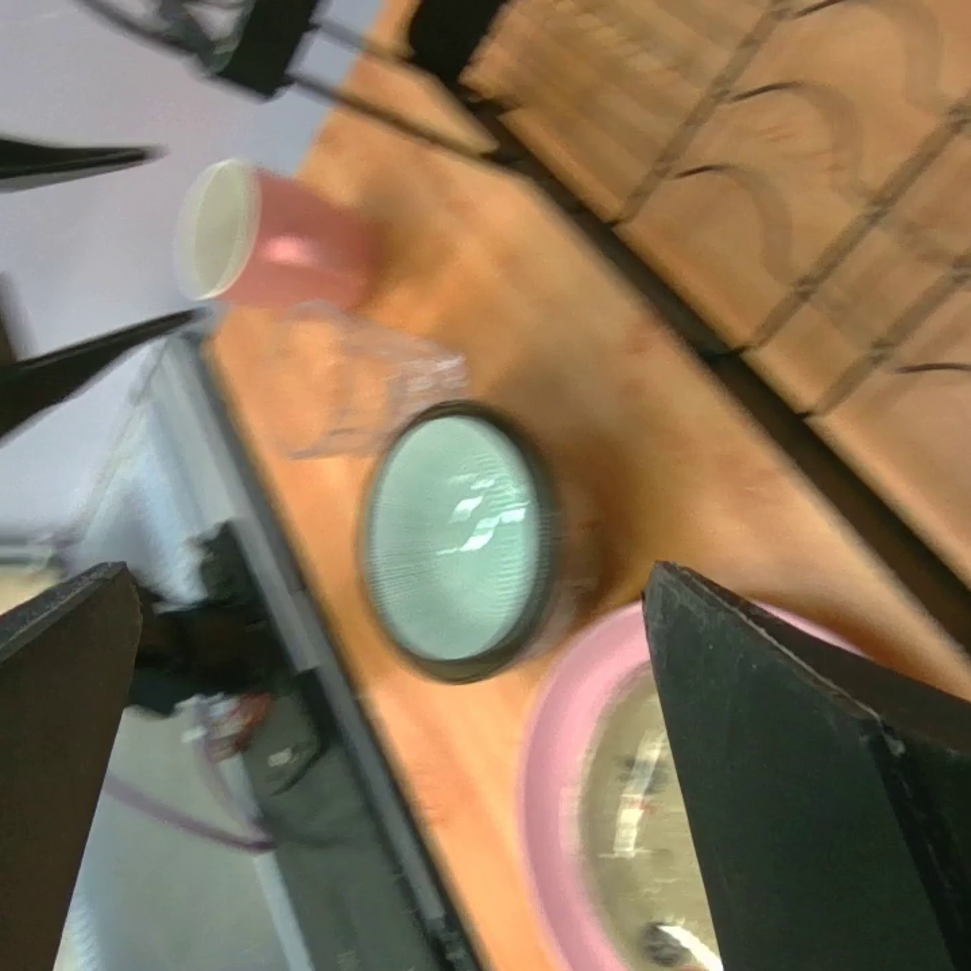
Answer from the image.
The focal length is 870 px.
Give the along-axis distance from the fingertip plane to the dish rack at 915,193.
approx. 202 millimeters
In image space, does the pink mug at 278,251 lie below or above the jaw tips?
above
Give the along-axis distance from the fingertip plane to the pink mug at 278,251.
approx. 336 millimeters
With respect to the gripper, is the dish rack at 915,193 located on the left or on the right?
right
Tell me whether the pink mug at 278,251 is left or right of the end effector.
left
